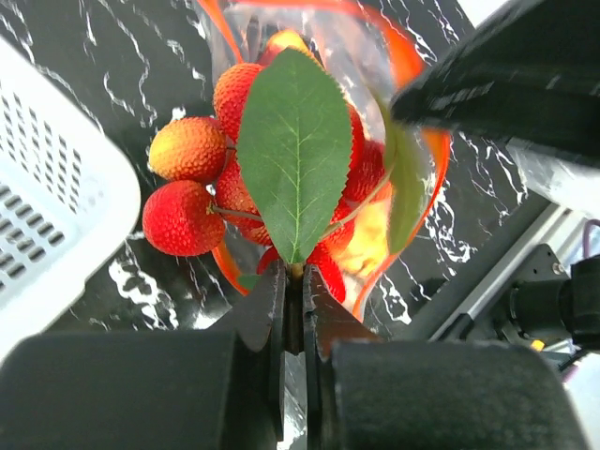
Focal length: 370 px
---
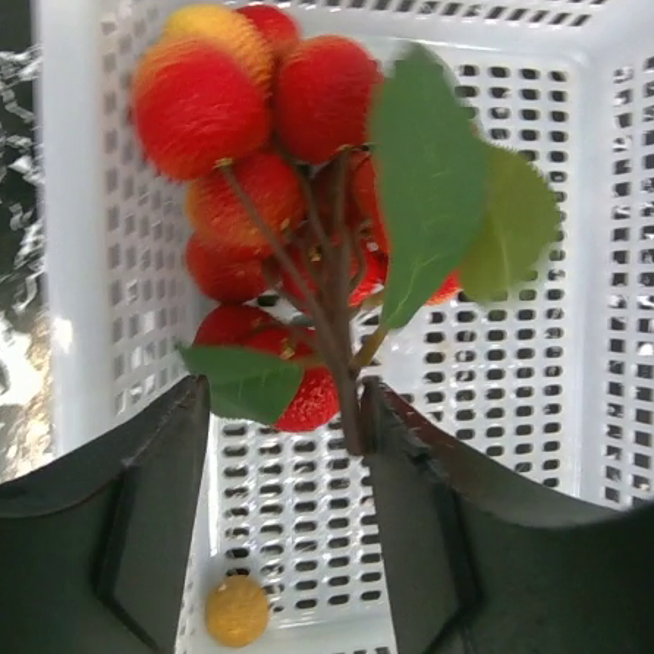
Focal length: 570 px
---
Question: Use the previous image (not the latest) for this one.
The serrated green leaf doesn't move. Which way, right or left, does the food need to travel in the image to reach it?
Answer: Right

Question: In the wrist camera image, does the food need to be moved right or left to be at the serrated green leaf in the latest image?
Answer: Right

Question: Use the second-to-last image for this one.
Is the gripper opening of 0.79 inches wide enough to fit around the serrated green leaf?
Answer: No

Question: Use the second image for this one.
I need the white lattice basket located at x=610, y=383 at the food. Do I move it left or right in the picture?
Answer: Left

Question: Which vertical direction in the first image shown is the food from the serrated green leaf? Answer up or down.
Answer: Down

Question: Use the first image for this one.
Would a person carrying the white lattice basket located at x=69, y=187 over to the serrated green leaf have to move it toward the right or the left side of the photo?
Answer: Right

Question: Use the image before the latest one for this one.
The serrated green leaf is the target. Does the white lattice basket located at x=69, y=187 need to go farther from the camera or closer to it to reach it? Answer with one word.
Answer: Closer

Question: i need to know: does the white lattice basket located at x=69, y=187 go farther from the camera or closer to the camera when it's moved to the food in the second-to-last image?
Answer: Closer

